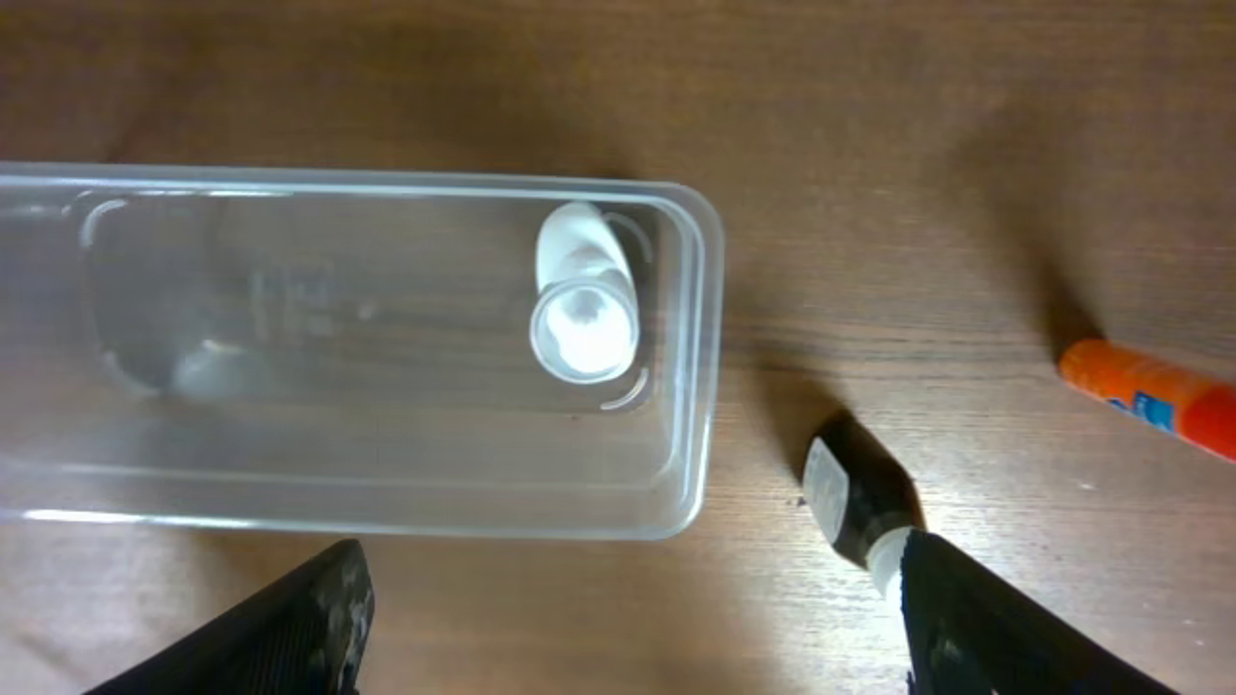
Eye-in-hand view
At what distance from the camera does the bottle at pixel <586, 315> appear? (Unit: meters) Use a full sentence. Relative to the camera, the bottle at pixel <586, 315> sits at a depth of 0.190m.
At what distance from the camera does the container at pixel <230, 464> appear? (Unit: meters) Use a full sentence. Relative to the camera, the container at pixel <230, 464> sits at a depth of 0.345m.
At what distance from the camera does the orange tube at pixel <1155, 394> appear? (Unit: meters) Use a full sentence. Relative to the camera, the orange tube at pixel <1155, 394> sits at a depth of 0.265m.
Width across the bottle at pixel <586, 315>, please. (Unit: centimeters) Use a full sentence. The real width of the bottle at pixel <586, 315> is roughly 3.0cm.
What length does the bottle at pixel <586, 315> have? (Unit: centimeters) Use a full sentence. The estimate for the length of the bottle at pixel <586, 315> is 6.4cm.
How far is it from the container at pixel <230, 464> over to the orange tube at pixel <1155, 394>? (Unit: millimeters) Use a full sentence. The real-world distance between the container at pixel <230, 464> and the orange tube at pixel <1155, 394> is approximately 454mm.
